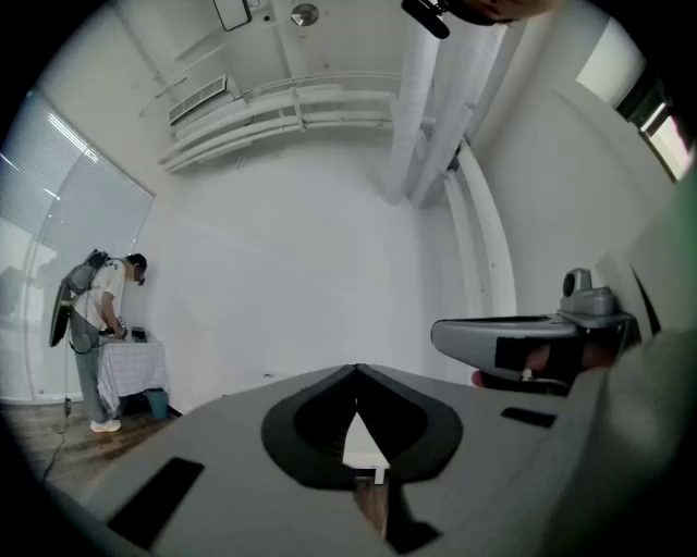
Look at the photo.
**Question:** Who's closer to the camera, the point at (x=256, y=379) or the point at (x=496, y=299)?
**Answer:** The point at (x=496, y=299)

**Question:** How far is the point at (x=229, y=360) from where the picture was taken?
**Answer:** ~38.0 inches

**Question:** Could you estimate how far the point at (x=460, y=356) is from the camera?
**Answer:** ~3.9 inches

**Question:** Judging from the image, how far is the point at (x=460, y=356) from the point at (x=411, y=156)?
**Answer:** ~41.5 inches

**Question:** Could you check which is nearer to the camera, the point at (x=242, y=198) or the point at (x=411, y=156)?
**Answer:** The point at (x=411, y=156)

**Question:** What distance is there between the point at (x=496, y=299) and the point at (x=256, y=379)?
**Answer:** ~46.5 inches

